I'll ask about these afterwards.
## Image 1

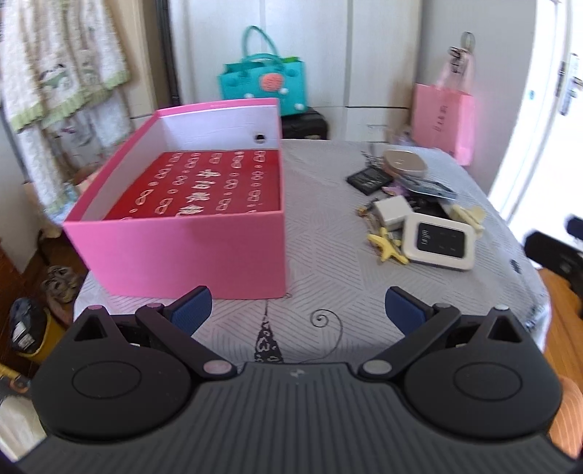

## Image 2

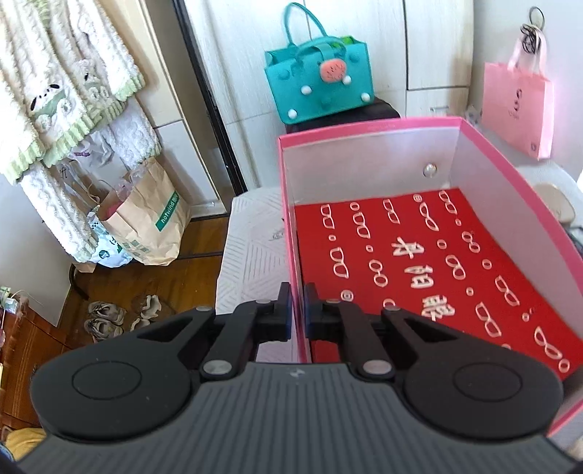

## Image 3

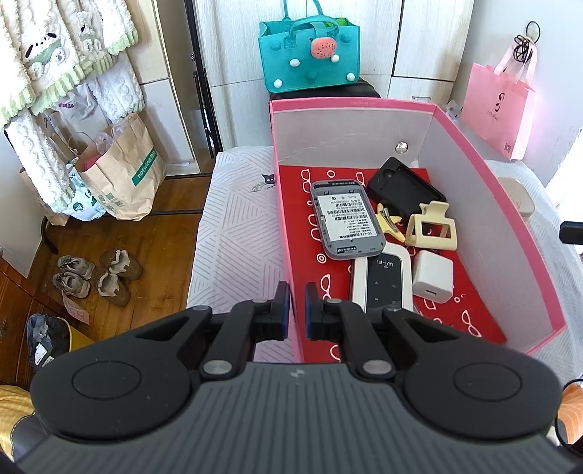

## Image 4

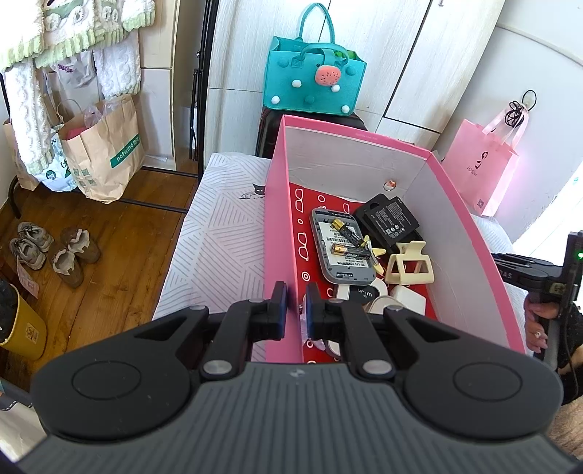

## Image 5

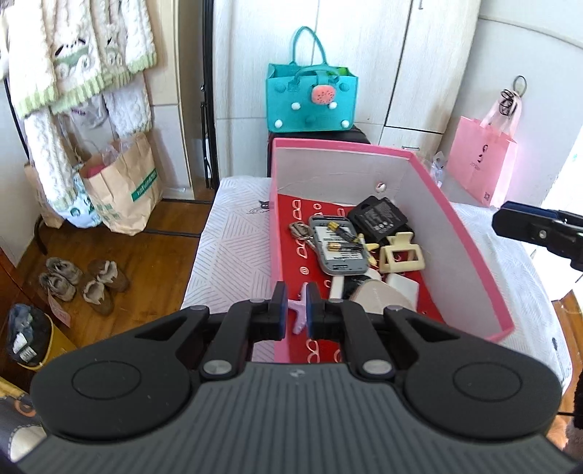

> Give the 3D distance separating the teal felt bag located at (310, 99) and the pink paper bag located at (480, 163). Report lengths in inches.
Approximately 26.7 in
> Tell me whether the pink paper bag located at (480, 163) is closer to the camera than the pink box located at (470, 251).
Nope
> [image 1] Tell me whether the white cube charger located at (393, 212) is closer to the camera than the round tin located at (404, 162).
Yep
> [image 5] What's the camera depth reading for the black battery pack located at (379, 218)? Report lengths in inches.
Approximately 14.1 in
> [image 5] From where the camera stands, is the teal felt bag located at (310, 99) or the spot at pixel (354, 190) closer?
The spot at pixel (354, 190)
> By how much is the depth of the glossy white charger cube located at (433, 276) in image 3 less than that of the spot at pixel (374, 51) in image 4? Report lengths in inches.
23.2 in
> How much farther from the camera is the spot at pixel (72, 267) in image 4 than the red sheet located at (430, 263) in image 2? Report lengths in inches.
21.6 in
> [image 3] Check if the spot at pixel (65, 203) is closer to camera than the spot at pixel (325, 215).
Nope
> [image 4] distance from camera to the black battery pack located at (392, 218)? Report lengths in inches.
Approximately 12.6 in
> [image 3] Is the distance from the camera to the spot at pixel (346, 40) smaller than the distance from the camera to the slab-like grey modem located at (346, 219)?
Nope
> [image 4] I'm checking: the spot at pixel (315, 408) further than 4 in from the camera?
Nope
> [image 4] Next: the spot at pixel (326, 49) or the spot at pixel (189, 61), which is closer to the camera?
The spot at pixel (326, 49)
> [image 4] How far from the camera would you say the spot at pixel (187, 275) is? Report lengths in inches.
Approximately 9.8 in
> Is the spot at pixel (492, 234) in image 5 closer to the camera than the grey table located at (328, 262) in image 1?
Nope
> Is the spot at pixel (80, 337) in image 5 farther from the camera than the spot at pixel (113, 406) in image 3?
Yep
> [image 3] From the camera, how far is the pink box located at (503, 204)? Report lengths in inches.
Approximately 7.9 in
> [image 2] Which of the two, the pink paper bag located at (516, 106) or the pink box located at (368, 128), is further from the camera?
The pink paper bag
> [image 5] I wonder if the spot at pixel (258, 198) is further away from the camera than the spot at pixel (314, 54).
Nope
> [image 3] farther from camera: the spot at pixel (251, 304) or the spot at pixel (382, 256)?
The spot at pixel (382, 256)
